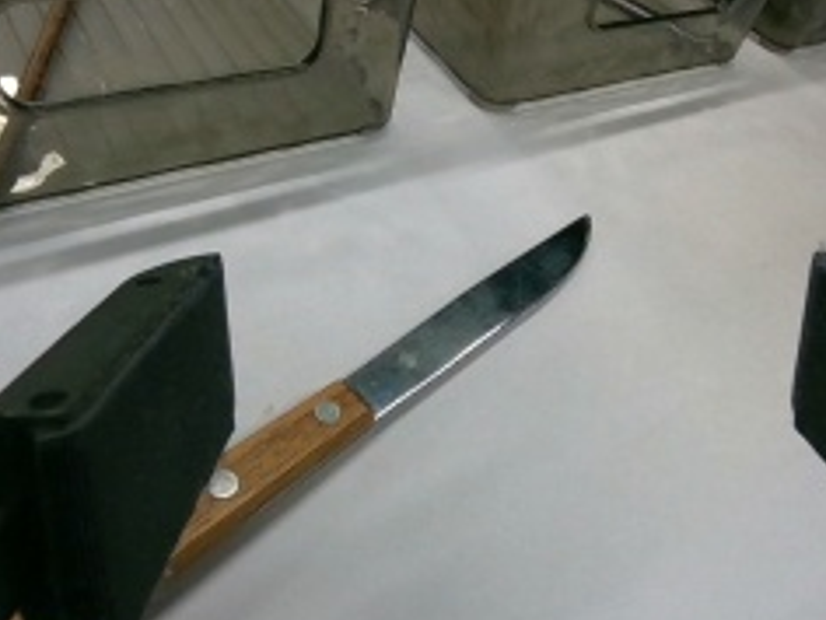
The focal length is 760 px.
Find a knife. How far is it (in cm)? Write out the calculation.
Pixel: (313, 432)
Endpoints: (357, 370), (391, 415)
Apparent span = sqrt((391 - 357)^2 + (415 - 370)^2) = 56 px
Actual span: about 1.3 cm
Depth = focal length * actual span / apparent span = 760 * 1.3 / 56 = 17.6 cm
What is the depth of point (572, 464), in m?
0.182
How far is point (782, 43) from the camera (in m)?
0.374
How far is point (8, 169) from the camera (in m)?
0.189
